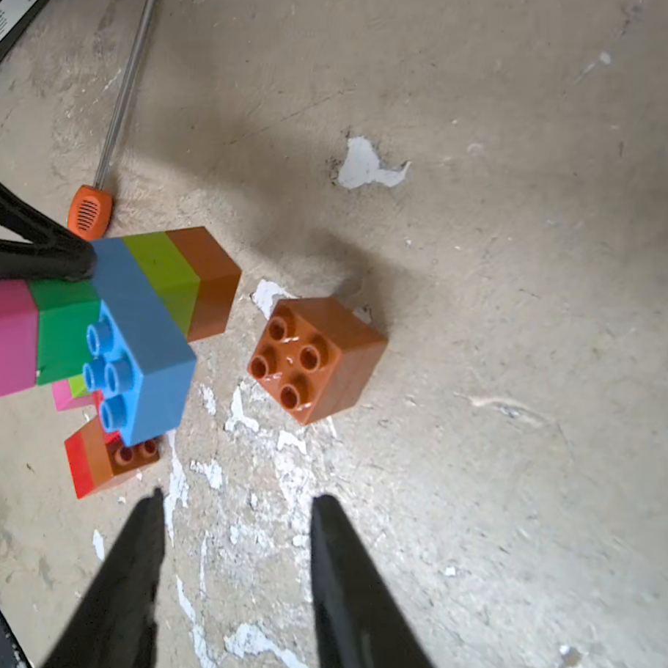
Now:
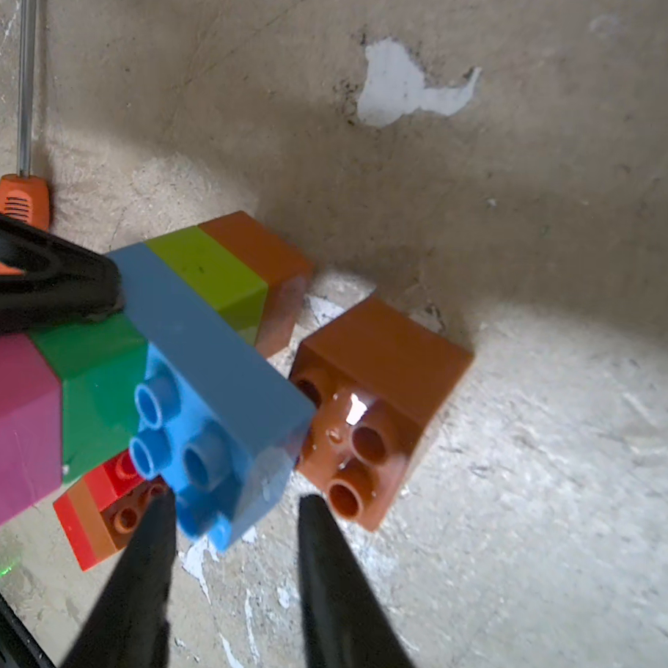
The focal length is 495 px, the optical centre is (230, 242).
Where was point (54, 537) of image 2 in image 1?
[45, 494]
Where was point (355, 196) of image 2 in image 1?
[329, 230]
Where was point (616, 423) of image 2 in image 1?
[464, 387]
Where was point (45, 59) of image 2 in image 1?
[131, 110]
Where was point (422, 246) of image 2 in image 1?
[366, 266]
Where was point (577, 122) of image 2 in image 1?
[457, 200]
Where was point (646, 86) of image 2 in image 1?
[492, 185]
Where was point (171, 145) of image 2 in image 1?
[213, 182]
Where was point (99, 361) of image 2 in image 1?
moved
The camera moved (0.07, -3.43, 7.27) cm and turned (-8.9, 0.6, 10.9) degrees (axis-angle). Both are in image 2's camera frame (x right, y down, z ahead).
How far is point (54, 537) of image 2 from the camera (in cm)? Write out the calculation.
In image 1: (45, 494)
Lens distortion: small, but non-square pixels can throw off triangulation
Estimated depth ≈ 31.1 cm
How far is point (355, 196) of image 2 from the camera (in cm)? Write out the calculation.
In image 1: (329, 230)
Lens distortion: small
Corrected for the turn = (329, 230) rotated by (8.9, -0.6, -10.9) degrees = (314, 134)
Shift in y = 134 - 196 = -62 px
Pixels from centre = 134 - 242 = -108 px
Depth = (focal length * move down - pixels from centre * move ahead) / shift = (495 * (-3.43) - (-108) * 7.27) / (-62) = (-1697.85 - (-785.16)) / (-62) = -912.69 / (-62) = 14.7 cm
